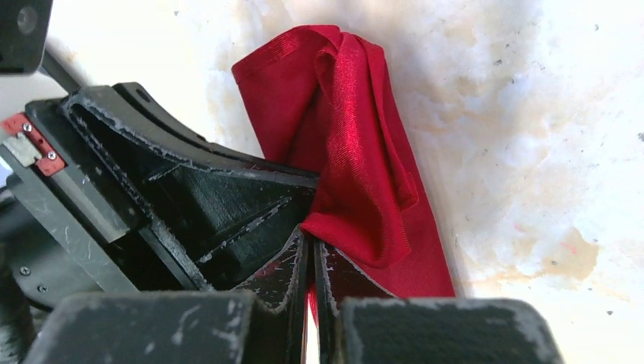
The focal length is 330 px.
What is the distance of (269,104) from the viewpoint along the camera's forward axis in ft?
0.519

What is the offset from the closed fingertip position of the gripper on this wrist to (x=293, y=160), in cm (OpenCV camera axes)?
(-1.1, -3.3, 2.0)

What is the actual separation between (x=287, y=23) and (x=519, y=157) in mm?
121

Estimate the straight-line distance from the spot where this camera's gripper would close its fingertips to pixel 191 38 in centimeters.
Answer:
15.2

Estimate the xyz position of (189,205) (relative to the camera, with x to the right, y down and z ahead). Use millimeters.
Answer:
(-56, 9, 138)

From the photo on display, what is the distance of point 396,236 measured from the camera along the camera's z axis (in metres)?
0.129

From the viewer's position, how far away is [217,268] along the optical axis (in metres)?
0.140

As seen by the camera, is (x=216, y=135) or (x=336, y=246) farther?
(x=216, y=135)

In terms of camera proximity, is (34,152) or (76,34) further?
(76,34)

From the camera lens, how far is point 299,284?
8.3 cm

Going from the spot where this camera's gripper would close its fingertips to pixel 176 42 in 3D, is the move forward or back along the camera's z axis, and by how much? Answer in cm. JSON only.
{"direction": "forward", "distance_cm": 7.2}

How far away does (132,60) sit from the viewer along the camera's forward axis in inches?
10.35

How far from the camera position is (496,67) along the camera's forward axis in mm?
115

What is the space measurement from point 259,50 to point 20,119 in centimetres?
9.0

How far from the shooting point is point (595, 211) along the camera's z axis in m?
0.111

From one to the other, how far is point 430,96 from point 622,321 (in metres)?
0.107

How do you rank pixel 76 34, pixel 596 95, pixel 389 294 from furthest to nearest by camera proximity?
pixel 76 34, pixel 596 95, pixel 389 294

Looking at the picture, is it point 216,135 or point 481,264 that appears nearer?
point 481,264

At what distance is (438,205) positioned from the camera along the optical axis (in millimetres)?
145

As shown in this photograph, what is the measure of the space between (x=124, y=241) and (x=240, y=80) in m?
0.089

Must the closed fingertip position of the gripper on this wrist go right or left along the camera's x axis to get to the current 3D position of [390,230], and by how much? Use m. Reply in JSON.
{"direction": "right", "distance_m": 0.031}

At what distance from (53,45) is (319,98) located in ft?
1.220

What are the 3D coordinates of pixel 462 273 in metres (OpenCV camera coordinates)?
(0.064, 0.041, 0.150)

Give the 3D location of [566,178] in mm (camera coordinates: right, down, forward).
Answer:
(85, -2, 113)

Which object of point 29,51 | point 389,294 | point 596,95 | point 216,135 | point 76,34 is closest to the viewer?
point 389,294

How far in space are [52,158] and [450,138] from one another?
0.463 feet

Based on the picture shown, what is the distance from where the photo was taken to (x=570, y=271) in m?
0.122
